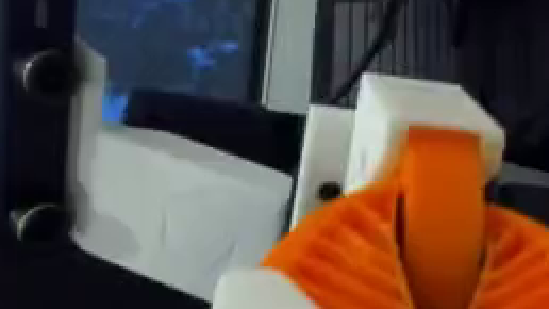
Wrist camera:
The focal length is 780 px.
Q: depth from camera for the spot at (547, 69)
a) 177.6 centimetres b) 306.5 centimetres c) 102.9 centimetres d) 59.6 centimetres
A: a)
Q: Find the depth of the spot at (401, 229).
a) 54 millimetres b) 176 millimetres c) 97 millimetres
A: b)
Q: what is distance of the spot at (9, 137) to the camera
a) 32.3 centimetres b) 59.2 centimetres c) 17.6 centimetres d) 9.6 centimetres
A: a)
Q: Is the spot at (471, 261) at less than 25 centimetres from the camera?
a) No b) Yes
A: b)
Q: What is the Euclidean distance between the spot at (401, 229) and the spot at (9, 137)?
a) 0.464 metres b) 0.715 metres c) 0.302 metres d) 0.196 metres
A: d)
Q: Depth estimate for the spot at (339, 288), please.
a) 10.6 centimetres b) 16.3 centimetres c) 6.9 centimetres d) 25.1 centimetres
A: b)
